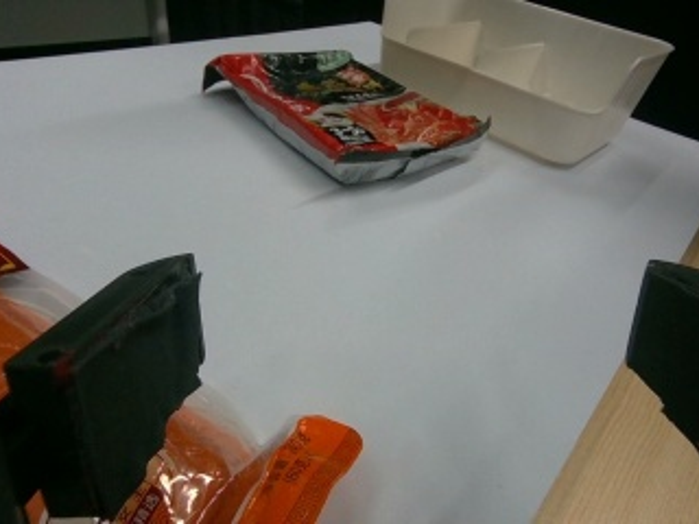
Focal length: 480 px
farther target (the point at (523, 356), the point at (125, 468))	The point at (523, 356).
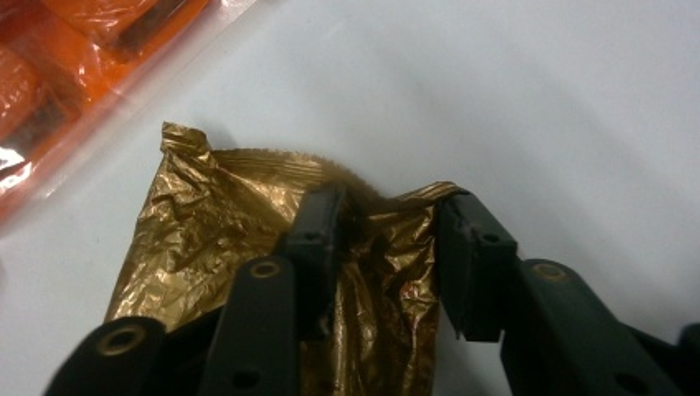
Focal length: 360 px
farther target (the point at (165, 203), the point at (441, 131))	The point at (441, 131).
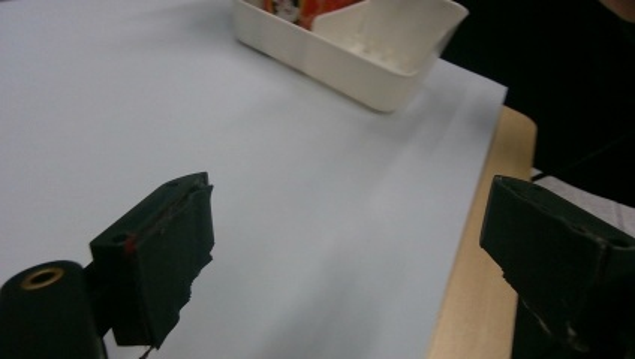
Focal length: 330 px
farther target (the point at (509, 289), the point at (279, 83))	The point at (279, 83).
